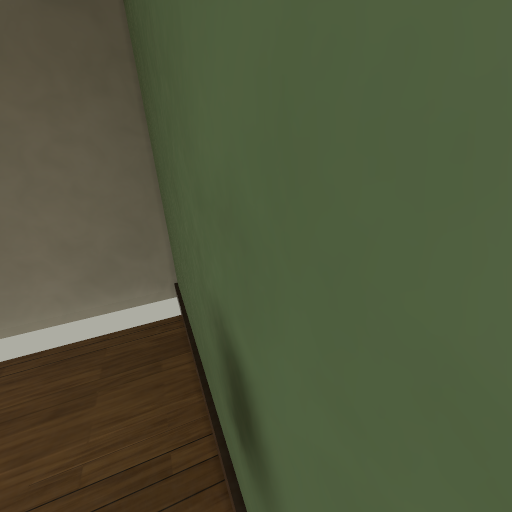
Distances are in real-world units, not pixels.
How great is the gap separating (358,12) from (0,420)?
2622mm

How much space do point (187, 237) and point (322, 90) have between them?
101.5cm

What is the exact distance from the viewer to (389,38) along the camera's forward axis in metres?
0.126

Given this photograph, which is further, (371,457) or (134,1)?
(134,1)

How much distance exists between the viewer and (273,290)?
0.328m

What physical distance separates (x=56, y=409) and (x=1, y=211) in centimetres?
173.6

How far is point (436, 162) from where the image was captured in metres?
0.117

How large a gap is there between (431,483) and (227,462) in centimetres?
136.5

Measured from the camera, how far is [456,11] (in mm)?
100

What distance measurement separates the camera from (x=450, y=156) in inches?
4.39

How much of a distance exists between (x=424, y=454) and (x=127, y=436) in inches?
74.78

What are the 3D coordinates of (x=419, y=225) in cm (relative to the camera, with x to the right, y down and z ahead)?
(8.0, -1.5, 13.1)

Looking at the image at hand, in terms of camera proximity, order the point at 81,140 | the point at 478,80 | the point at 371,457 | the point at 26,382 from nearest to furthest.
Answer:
the point at 478,80 → the point at 371,457 → the point at 26,382 → the point at 81,140

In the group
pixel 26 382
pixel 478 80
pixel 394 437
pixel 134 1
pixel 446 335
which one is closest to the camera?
pixel 478 80

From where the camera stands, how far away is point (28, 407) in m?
1.814

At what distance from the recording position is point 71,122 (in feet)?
7.578

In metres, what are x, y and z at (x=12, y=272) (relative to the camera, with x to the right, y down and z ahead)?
(-2.249, 0.152, 2.473)

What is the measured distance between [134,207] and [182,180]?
2.028 meters

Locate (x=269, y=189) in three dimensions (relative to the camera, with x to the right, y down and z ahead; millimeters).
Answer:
(14, -70, 282)

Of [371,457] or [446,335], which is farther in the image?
[371,457]

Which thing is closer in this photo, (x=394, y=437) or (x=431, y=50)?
(x=431, y=50)

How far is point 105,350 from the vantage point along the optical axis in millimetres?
2321

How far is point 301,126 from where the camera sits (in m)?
0.206
